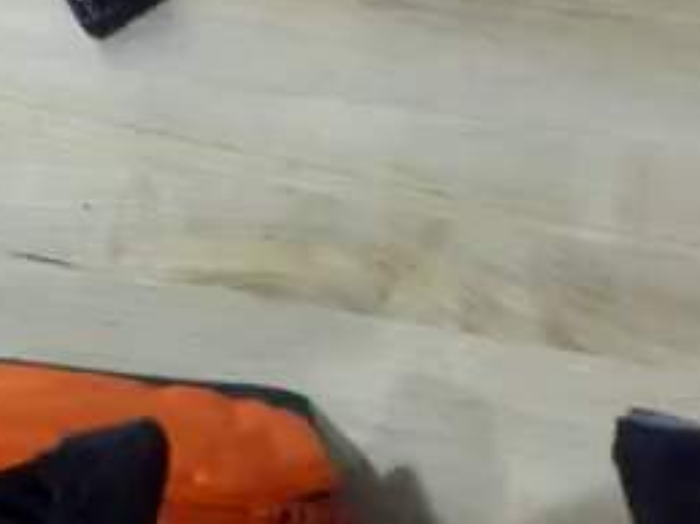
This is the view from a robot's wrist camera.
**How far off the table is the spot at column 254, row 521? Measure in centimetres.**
6.5 centimeters

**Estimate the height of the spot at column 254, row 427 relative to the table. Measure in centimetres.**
5.8 centimeters

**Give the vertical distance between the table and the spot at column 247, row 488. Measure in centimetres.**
7.1 centimeters

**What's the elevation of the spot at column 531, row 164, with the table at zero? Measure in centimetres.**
0.0 centimeters

